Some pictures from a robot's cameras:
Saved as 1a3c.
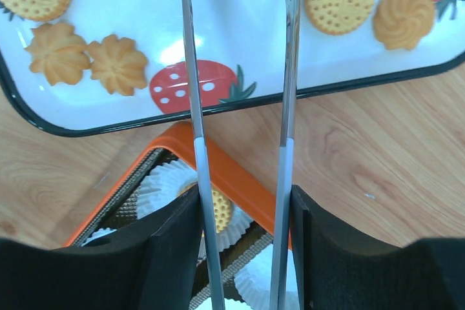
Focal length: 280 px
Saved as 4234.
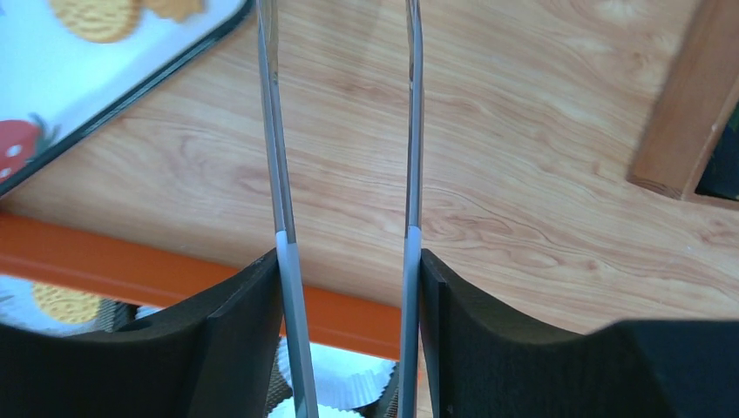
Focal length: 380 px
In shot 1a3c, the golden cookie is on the right.
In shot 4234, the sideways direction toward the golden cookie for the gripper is left.
